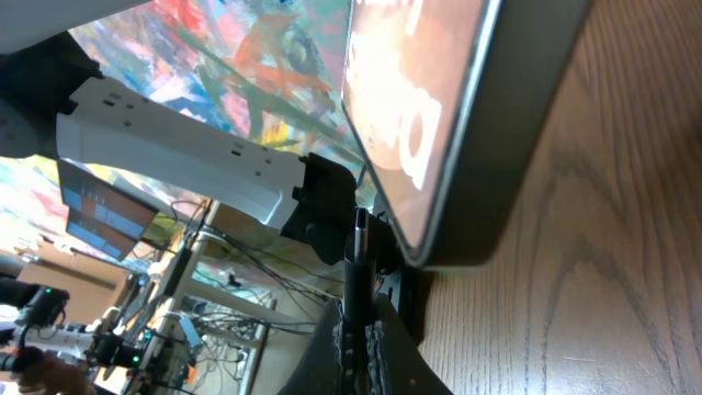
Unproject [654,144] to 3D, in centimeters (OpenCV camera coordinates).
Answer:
(23.8, -4.0, 27.3)

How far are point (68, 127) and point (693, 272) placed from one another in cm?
43.7

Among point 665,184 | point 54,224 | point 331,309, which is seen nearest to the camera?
point 331,309

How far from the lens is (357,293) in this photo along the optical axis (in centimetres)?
8.5

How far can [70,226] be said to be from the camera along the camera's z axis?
6.242ft

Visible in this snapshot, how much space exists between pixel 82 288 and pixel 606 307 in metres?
4.629

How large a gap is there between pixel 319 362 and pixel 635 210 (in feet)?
0.967

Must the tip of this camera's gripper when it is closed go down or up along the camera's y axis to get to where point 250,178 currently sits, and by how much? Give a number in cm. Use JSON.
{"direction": "up", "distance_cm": 5.0}

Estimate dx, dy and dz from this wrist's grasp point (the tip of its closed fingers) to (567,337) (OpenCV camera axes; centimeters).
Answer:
(16.1, 6.8, 16.3)

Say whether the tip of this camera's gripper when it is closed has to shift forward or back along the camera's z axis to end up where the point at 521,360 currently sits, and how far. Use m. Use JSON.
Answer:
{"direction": "forward", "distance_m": 0.181}

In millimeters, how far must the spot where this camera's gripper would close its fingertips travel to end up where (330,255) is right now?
269

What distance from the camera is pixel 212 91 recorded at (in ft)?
3.506

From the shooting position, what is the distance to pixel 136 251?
2.396 meters

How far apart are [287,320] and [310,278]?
234 millimetres

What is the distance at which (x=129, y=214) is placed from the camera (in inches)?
61.93

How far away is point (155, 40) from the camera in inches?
37.34

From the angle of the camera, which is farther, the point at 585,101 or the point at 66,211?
the point at 66,211

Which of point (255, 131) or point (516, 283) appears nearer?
point (516, 283)

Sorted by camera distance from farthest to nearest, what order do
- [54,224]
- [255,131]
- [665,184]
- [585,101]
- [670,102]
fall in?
[54,224], [255,131], [585,101], [670,102], [665,184]

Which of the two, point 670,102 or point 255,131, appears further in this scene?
point 255,131

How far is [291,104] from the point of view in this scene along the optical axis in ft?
3.515

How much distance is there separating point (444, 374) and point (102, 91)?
37.8cm

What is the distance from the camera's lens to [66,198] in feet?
5.243

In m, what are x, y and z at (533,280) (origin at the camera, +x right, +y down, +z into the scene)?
(0.157, 0.071, 0.299)

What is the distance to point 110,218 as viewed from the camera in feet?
5.484

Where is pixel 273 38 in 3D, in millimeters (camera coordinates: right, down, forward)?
(-186, -395, 891)

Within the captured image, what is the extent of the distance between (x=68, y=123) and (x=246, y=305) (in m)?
1.457
